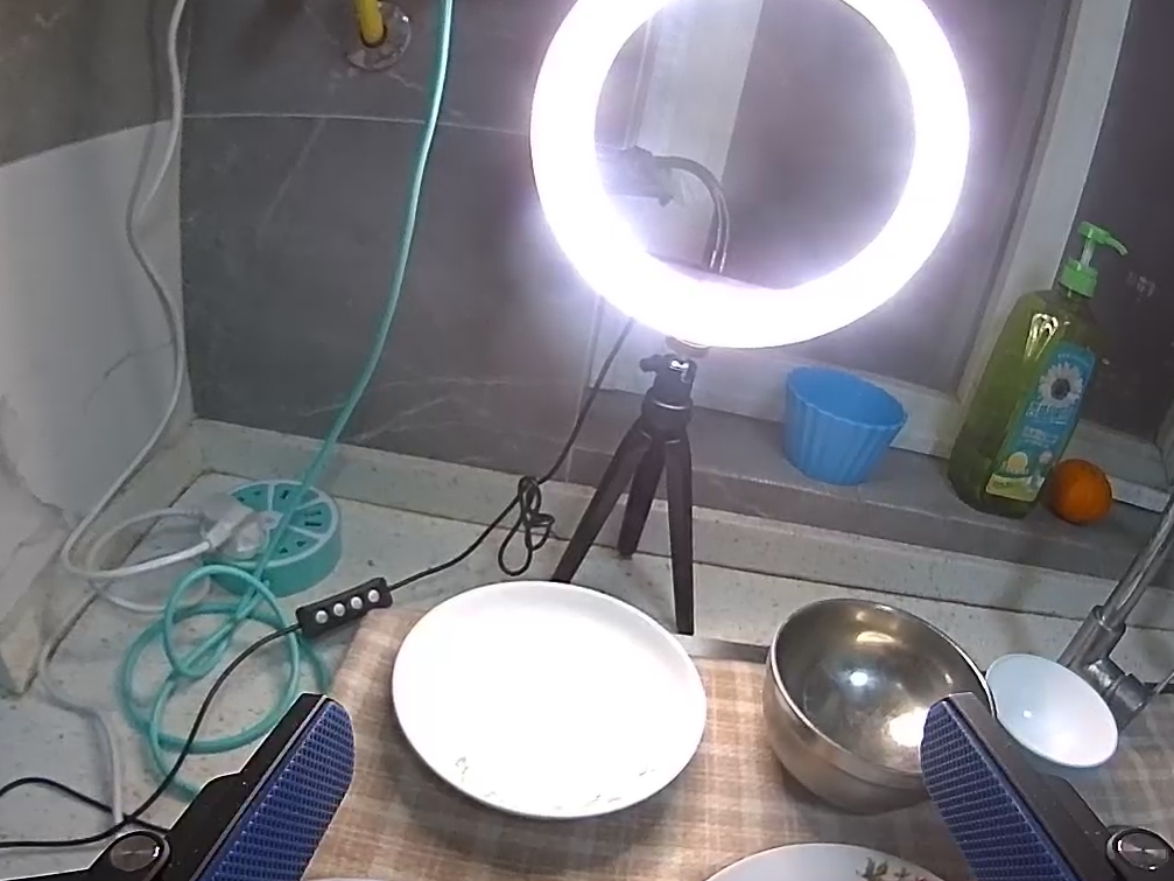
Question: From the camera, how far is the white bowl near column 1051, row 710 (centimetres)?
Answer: 42.3

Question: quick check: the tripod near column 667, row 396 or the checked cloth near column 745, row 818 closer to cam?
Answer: checked cloth

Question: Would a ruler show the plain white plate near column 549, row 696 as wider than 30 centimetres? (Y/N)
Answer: N

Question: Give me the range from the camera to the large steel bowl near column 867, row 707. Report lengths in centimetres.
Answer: 42.5

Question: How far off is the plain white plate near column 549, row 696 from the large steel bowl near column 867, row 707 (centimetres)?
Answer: 20.1

